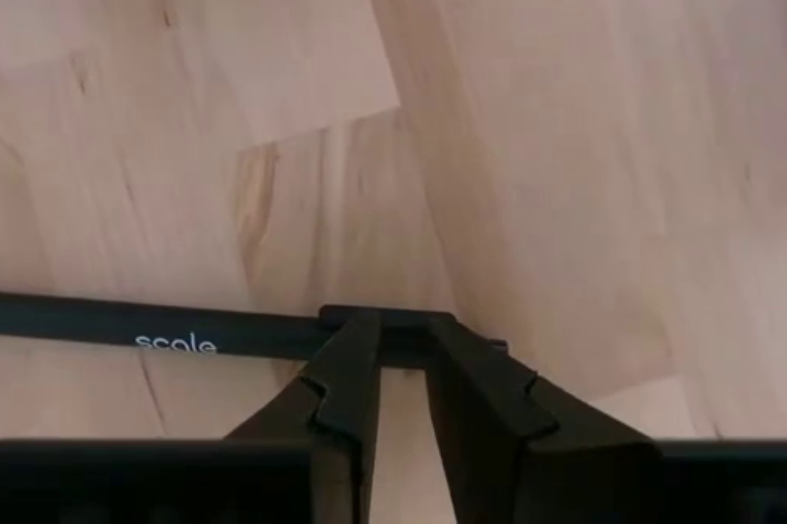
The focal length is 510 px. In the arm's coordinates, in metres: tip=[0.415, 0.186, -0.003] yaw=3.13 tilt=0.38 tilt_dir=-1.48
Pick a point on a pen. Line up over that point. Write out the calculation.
Pen: at (96, 323)
Going straight down, the gripper lands at: (405, 331)
Error right in the image: about -0.063 m
Error up in the image: about 0.002 m
Image right, in the arm's axes = (cos(yaw), sin(yaw)) = (cos(3.13), sin(3.13)) = (-1.000, 0.012)
Image up, in the arm's axes = (-sin(yaw), cos(yaw)) = (-0.012, -1.000)
Move = error right * image right + error up * image up = -0.063 * (-1.000, 0.012) + 0.002 * (-0.012, -1.000) = (0.063, -0.003) m
Target = tip + move = (0.415, 0.186) + (0.063, -0.003) = (0.478, 0.183) m
Distance to move = sqrt(0.063^2 + (-0.003)^2) = 0.063 m
Lined up already (within 0.02 m)? 0.063 >= 0.02, so no
